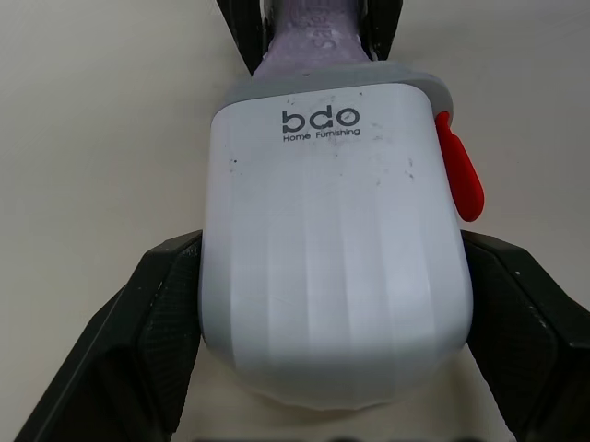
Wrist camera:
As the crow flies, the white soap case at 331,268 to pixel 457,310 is 1.0in.
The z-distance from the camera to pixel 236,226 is 3.1in.
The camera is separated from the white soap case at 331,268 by 2.8in.
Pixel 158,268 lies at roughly 2.9in from the camera.
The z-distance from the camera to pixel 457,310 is 2.8in.
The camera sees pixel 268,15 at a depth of 5.3in.
